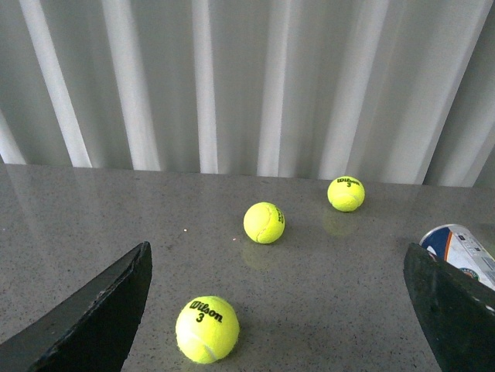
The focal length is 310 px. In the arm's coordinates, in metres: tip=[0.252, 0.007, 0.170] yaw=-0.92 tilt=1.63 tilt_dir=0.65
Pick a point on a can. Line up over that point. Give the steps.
Can: at (451, 242)
Going straight down, the gripper lands: below the picture
Error right in the picture ≈ 0.234 m
Error up in the picture ≈ 0.208 m
Picture right, in the arm's axes = (cos(yaw), sin(yaw)) = (cos(-0.92), sin(-0.92)) = (0.606, -0.796)
Picture up, in the arm's axes = (-sin(yaw), cos(yaw)) = (0.796, 0.606)
Move = error right × picture right + error up × picture up = 0.234 × (0.606, -0.796) + 0.208 × (0.796, 0.606) = (0.307, -0.060) m
Goal = tip + move = (0.252, 0.007) + (0.307, -0.060) = (0.559, -0.053) m
Length of the move = √(0.307² + (-0.060)²) = 0.313 m
Lined up before moving (within 0.02 m)? 0.313 ≥ 0.02, so no
